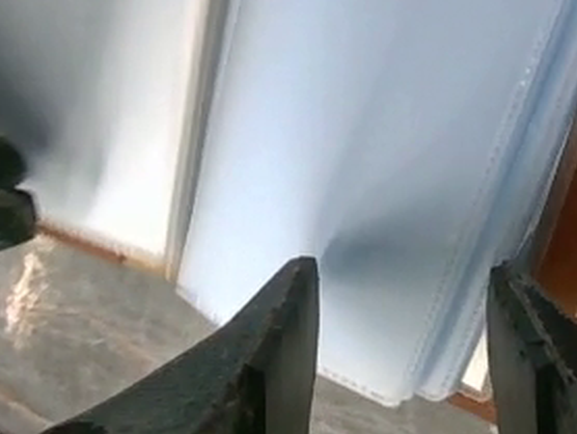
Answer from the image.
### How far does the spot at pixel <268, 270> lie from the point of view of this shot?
17.3 centimetres.

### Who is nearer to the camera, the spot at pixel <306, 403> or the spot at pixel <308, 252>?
The spot at pixel <306, 403>.

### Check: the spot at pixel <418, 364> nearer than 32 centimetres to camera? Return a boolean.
True

